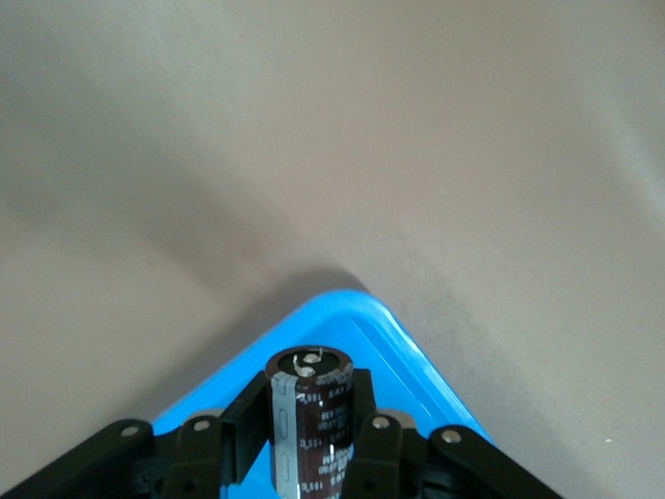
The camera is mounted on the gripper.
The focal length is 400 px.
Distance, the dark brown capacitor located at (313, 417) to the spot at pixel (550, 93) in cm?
25.3 cm
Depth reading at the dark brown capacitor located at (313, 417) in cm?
12.6 cm
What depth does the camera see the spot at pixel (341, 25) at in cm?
24.3 cm
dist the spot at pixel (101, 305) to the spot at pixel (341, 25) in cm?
23.0 cm
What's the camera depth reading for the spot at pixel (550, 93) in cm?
26.1 cm
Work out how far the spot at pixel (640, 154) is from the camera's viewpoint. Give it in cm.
27.3 cm
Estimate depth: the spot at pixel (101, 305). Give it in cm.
25.5 cm
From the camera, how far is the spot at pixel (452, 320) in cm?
27.8 cm
